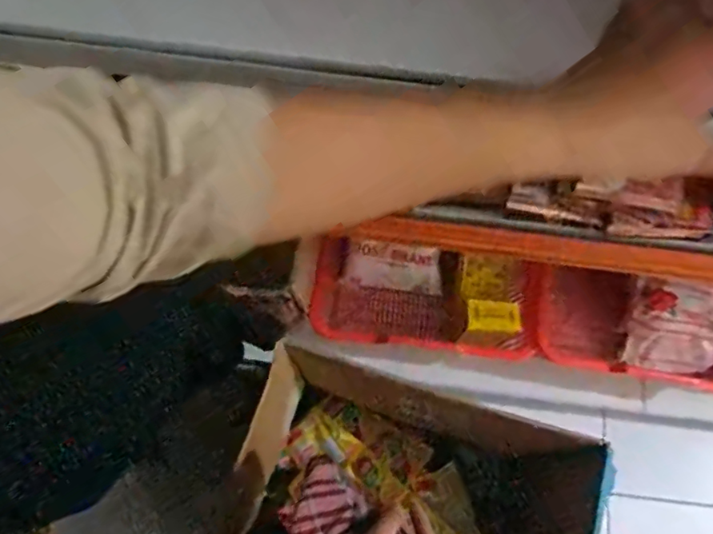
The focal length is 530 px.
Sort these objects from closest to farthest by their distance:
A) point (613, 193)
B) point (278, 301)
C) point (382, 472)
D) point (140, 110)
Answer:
1. point (140, 110)
2. point (613, 193)
3. point (278, 301)
4. point (382, 472)

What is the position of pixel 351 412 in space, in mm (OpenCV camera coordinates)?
(-7, 206, 755)

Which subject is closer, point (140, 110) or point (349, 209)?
point (140, 110)

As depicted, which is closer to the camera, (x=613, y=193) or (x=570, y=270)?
(x=613, y=193)

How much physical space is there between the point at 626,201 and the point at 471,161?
235mm

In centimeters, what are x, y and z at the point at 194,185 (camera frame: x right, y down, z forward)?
(-7.7, -3.9, 25.2)

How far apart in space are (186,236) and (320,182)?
0.07 meters

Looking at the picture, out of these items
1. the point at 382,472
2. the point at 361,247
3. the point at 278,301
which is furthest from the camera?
the point at 361,247

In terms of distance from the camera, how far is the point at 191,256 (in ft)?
0.92

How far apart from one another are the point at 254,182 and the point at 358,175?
5.4cm

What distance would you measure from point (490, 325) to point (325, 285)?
0.26 m

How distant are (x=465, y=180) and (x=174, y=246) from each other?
0.511ft

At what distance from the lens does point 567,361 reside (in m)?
0.71

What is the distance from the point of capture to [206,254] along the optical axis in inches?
11.08

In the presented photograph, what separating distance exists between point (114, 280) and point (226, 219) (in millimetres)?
64

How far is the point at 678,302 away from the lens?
0.69 metres

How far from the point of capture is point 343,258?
789 millimetres

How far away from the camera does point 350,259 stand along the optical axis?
79.1 cm

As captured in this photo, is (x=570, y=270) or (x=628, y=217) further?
(x=570, y=270)

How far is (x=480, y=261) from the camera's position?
2.502 feet

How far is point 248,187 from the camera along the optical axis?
26.5 centimetres

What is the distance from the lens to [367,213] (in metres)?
0.29

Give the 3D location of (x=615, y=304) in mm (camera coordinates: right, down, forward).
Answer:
(362, 52, 743)
